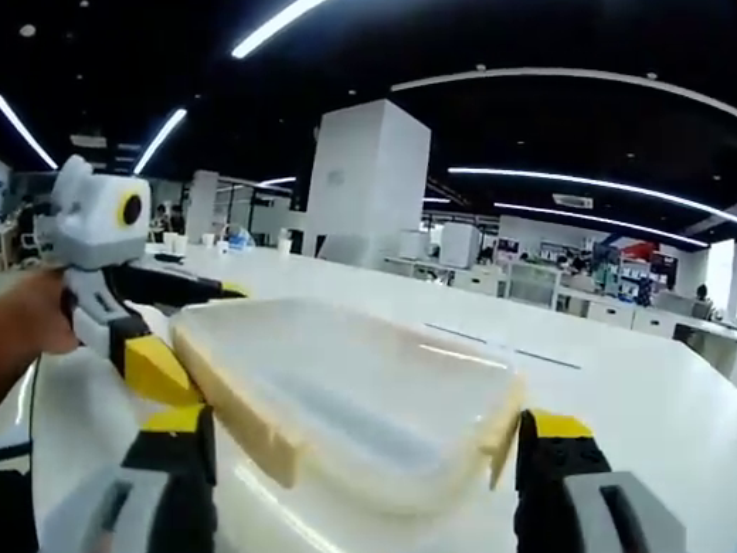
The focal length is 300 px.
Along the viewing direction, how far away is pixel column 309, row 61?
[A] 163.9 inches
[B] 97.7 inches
[B] 97.7 inches
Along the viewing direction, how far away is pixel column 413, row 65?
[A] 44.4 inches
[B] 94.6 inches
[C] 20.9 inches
[B] 94.6 inches
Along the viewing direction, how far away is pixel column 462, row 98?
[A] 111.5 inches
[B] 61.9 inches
[A] 111.5 inches
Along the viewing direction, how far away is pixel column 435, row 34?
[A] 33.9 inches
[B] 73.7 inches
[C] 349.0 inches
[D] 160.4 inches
[B] 73.7 inches
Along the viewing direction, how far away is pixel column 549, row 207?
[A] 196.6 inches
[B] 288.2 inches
[A] 196.6 inches
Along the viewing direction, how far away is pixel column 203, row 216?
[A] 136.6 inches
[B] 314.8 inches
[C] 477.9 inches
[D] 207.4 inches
[D] 207.4 inches
